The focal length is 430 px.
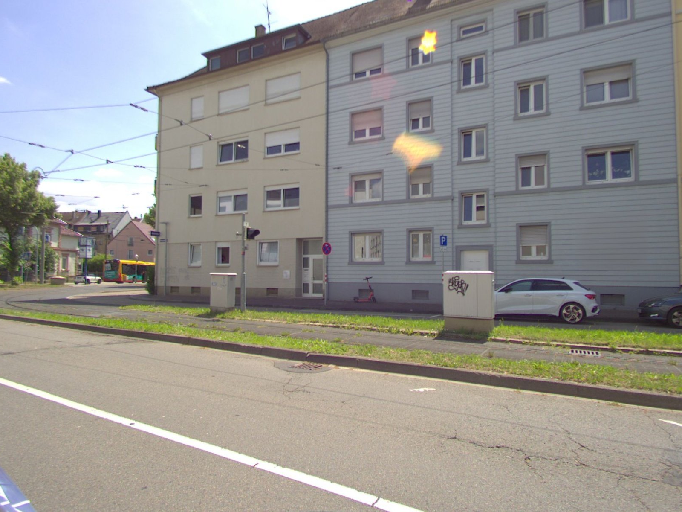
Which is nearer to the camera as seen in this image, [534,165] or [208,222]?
[534,165]

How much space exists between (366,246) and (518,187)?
24.1ft

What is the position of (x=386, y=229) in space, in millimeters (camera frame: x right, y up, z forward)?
(2206, 1254, 20794)

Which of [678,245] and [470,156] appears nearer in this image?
[678,245]

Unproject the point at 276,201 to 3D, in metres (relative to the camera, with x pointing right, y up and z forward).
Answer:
(-3.61, 2.98, 23.69)

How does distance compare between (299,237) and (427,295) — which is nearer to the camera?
(427,295)

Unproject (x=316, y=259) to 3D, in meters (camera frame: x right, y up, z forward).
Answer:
(-1.33, -0.17, 23.11)

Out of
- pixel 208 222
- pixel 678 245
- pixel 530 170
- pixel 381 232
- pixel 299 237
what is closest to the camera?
pixel 678 245

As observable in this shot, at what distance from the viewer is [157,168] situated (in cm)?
2756

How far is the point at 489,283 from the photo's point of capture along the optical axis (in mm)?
10218

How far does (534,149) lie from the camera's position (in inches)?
723

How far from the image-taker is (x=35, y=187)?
34.9 meters

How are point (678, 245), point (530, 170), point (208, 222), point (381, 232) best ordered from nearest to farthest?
1. point (678, 245)
2. point (530, 170)
3. point (381, 232)
4. point (208, 222)

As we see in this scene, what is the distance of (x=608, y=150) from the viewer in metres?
21.2

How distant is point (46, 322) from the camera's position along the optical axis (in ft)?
32.2

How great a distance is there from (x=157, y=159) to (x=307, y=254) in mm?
12493

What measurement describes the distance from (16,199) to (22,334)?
34.6 m

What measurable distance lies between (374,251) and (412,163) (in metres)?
4.53

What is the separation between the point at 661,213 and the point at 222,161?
21447mm

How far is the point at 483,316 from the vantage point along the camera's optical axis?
10295mm

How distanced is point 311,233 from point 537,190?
11228 mm

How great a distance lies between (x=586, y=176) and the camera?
1734cm

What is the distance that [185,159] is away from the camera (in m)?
26.5
